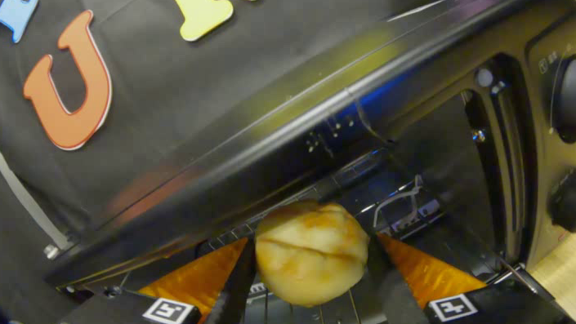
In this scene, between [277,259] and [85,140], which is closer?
[277,259]

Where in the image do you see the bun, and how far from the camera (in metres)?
[311, 251], 0.123 metres

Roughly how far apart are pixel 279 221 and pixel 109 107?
49.9 centimetres

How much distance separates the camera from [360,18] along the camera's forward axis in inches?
15.18

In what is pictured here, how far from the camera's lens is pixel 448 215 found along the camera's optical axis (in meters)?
0.17

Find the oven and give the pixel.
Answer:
[352,108]

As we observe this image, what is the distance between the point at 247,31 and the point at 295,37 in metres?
0.09

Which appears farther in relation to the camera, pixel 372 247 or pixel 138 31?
pixel 138 31

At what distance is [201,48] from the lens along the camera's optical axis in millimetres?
419

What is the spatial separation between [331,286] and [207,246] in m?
0.19

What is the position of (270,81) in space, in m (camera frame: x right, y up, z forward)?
(-0.031, 0.153, 0.424)

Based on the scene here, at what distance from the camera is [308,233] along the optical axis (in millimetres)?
131

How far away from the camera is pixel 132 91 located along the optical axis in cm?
44.0

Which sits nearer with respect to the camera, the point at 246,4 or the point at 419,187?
the point at 419,187

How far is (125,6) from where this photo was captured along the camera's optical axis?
0.40 meters

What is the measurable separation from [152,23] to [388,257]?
1.855 ft

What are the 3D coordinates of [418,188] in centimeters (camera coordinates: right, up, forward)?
(10.9, -2.7, 20.6)

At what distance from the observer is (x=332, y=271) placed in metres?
0.12

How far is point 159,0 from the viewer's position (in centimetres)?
39.9
